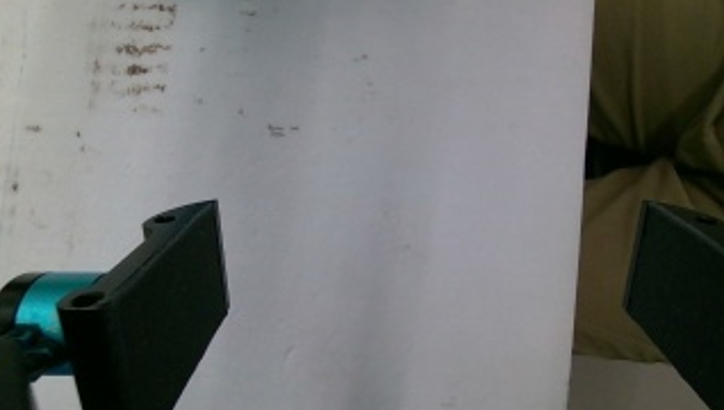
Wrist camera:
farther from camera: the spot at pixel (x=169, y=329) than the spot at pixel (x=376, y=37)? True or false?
false

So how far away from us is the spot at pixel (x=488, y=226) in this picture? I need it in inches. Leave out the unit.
10.0

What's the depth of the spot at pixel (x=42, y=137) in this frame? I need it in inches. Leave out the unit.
10.4

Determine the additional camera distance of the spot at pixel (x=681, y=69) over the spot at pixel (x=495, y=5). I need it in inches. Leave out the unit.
5.1

